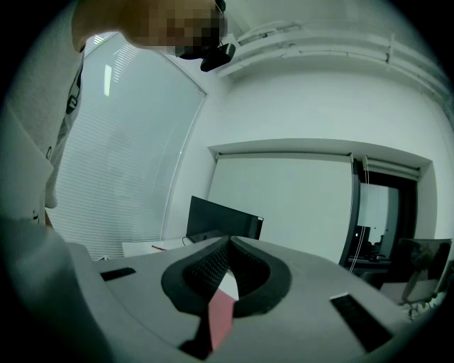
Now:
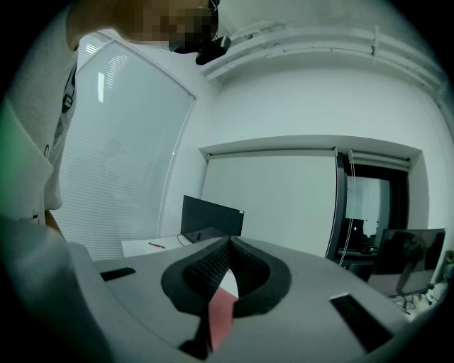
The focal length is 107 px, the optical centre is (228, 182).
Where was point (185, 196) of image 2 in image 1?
[193, 197]
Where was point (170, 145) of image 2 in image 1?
[178, 142]
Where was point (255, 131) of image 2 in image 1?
[270, 132]
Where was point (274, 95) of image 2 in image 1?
[289, 96]
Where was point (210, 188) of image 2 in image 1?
[218, 189]
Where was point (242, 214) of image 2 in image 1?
[260, 220]
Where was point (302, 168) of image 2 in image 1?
[318, 173]
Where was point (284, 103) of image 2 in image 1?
[300, 104]
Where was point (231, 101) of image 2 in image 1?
[243, 99]
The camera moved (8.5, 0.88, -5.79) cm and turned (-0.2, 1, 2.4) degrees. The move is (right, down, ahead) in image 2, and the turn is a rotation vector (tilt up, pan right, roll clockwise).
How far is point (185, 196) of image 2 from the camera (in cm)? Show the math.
Match in image 1: (193, 197)
Lens distortion: small
Without the rotation = (193, 197) rotated by (0.2, -1, -2.4) degrees = (192, 198)
Disparity in x = 192 − 185 = 7 px, too small to triangulate
Depth by eye ≈ 93.4 cm
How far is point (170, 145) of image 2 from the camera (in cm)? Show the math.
Match in image 1: (178, 142)
Lens distortion: too large to triangulate
Depth by eye ≈ 102.1 cm
